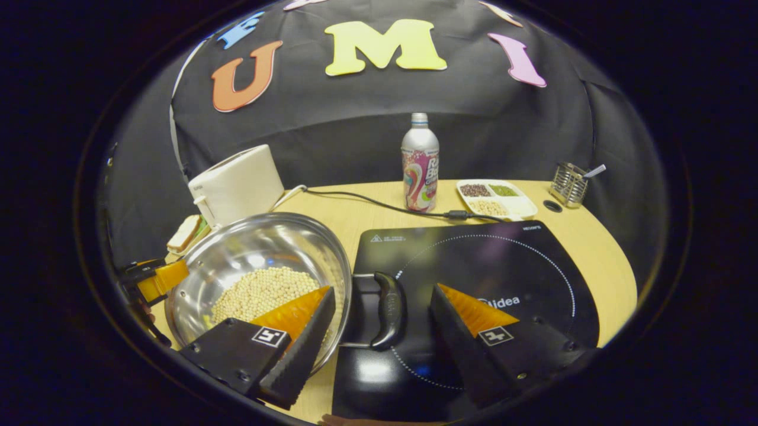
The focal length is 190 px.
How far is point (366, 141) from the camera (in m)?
0.522
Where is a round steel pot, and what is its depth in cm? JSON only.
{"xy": [260, 260], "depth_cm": 23.2}
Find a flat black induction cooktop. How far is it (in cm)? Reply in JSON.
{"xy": [474, 260], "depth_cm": 18.1}
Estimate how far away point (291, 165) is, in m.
0.554
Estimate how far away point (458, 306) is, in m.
0.106
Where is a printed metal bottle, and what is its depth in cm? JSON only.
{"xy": [420, 162], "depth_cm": 29.2}
